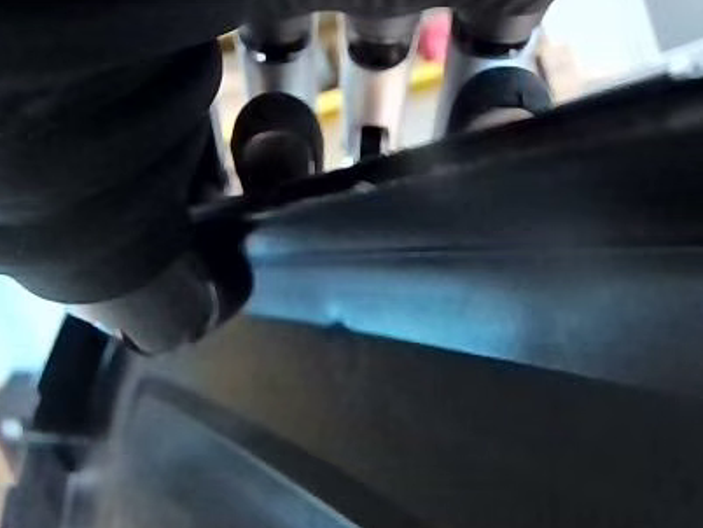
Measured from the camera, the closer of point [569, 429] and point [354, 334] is point [569, 429].
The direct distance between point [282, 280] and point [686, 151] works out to 6.7 centimetres.
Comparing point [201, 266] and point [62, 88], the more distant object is point [201, 266].
